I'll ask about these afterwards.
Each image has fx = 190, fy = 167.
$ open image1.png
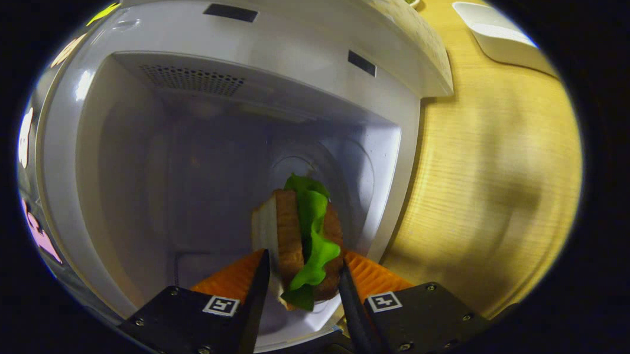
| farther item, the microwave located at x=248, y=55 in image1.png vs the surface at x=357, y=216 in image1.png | The surface at x=357, y=216 in image1.png. |
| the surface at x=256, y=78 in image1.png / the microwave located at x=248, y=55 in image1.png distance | 1.6 cm. |
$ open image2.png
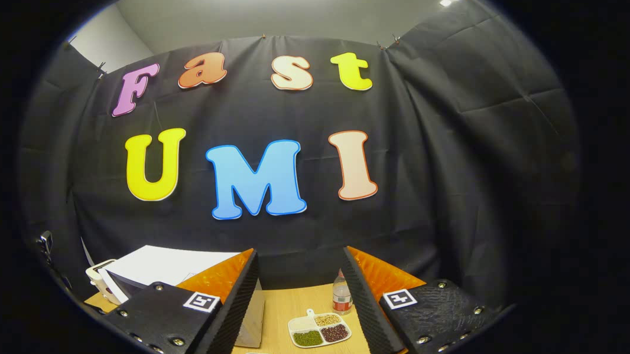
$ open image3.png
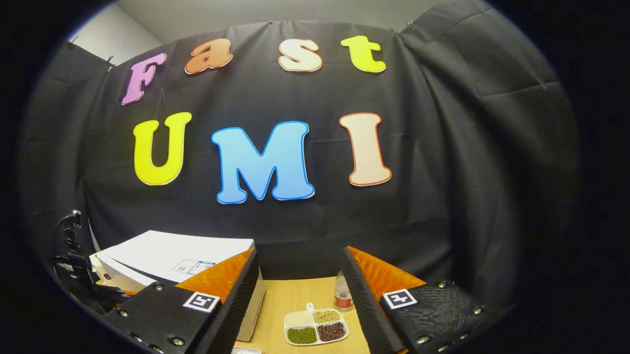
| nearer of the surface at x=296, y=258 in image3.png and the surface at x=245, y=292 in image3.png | The surface at x=245, y=292 in image3.png. |
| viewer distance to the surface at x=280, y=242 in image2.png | 65.2 cm. |
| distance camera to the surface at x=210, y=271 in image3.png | 9.6 cm. |
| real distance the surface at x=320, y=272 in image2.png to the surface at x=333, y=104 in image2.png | 78.4 cm. |
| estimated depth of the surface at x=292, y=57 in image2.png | 69.9 cm. |
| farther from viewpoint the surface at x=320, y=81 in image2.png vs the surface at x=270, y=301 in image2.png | The surface at x=320, y=81 in image2.png. |
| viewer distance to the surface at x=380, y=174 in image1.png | 14.3 cm. |
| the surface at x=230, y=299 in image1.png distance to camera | 6.5 cm. |
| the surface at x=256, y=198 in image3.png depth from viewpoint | 61.7 cm. |
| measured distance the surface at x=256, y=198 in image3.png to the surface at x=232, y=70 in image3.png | 57.1 cm. |
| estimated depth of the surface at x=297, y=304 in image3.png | 44.8 cm. |
